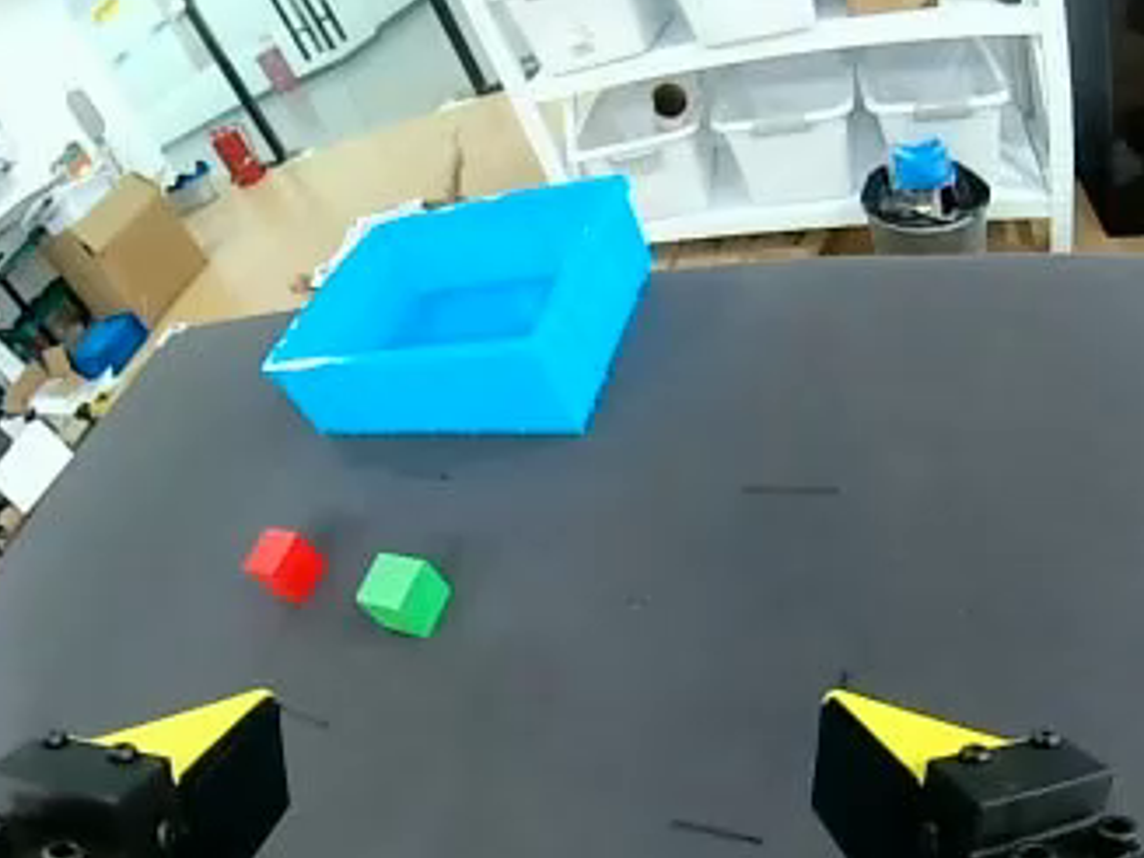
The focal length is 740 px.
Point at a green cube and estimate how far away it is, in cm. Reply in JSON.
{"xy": [400, 590], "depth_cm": 34.8}
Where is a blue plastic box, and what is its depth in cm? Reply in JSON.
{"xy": [470, 320], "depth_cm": 53.8}
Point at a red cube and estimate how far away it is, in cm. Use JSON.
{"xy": [285, 565], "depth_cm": 39.9}
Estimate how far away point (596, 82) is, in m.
1.377
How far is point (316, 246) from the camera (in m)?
2.691
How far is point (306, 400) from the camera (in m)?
0.482
